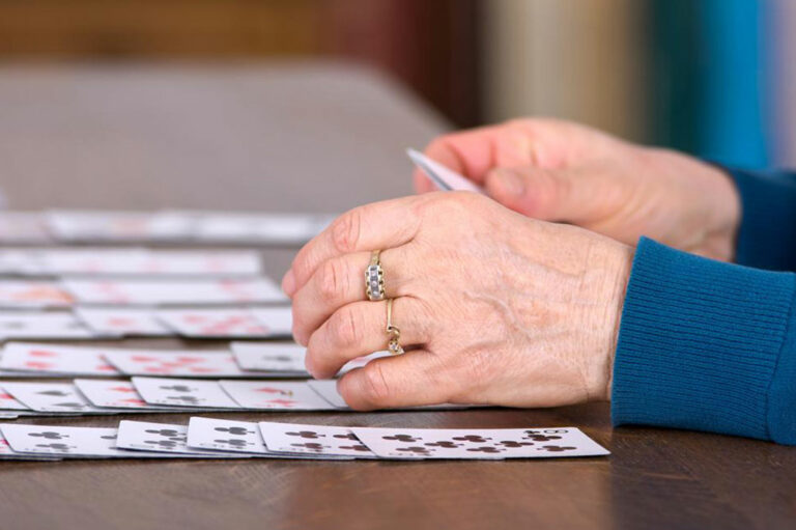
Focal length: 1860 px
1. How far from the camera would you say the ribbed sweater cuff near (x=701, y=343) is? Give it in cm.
Looks like 69.9 centimeters.
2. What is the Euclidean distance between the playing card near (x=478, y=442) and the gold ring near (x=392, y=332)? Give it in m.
approx 0.061 meters
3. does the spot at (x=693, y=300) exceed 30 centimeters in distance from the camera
Yes
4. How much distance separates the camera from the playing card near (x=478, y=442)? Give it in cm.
The depth is 67.3 centimeters.
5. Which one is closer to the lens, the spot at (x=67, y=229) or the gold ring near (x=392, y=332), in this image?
The gold ring near (x=392, y=332) is closer.
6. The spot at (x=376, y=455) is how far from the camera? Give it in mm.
About 655 millimeters.
